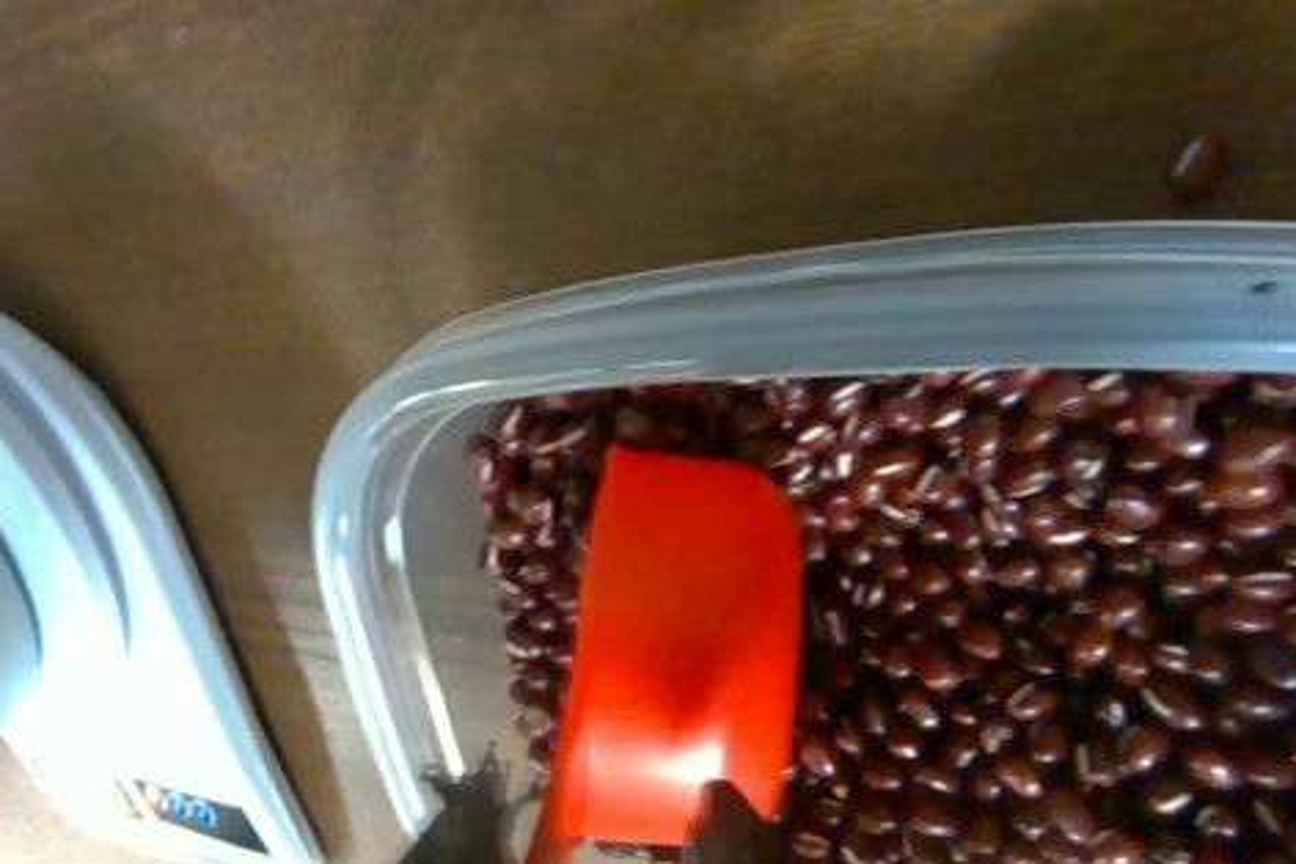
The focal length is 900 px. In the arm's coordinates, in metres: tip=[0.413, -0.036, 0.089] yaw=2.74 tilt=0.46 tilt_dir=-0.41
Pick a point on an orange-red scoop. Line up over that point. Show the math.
Orange-red scoop: pixel (686, 659)
Where the gripper would land: (671, 727)
Gap right in the image: about -0.001 m
Gap up in the image: about 0.006 m
Image right, in the arm's axes = (cos(yaw), sin(yaw)) = (cos(2.74), sin(2.74)) = (-0.920, 0.391)
Image up, in the arm's axes = (-sin(yaw), cos(yaw)) = (-0.391, -0.920)
Move = gap right * image right + gap up * image up = -0.001 * (-0.920, 0.391) + 0.006 * (-0.391, -0.920) = (-0.001, -0.006) m
Goal = tip + move = (0.413, -0.036) + (-0.001, -0.006) = (0.412, -0.042) m
Distance to move = sqrt((-0.001)^2 + (-0.006)^2) = 0.006 m
Lined up already (within 0.02 m)? 0.006 < 0.02, so yes
